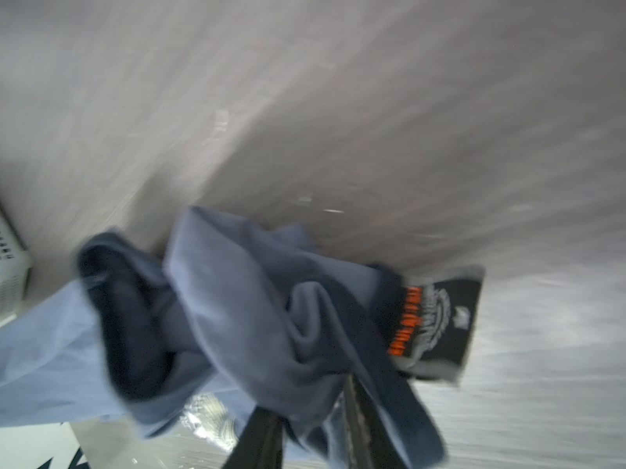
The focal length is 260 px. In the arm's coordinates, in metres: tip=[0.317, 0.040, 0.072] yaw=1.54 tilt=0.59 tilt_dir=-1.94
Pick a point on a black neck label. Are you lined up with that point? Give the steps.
Black neck label: at (439, 321)
Spot straight below the gripper: (313, 386)
Gap right in the picture ≈ 0.034 m
Gap up in the picture ≈ 0.010 m
Picture right, in the arm's axes = (cos(yaw), sin(yaw)) = (cos(1.54), sin(1.54)) = (0.031, 1.000)
Picture up, in the arm's axes = (-sin(yaw), cos(yaw)) = (-1.000, 0.031)
Move = gap right · picture right + gap up · picture up = 0.034 · (0.031, 1.000) + 0.010 · (-1.000, 0.031) = (-0.009, 0.034) m
Goal = tip + move = (0.317, 0.040) + (-0.009, 0.034) = (0.308, 0.074) m
Distance to move = √((-0.009)² + 0.034²) = 0.035 m
Lined up (within 0.02 m)? 0.035 ≥ 0.02, so no
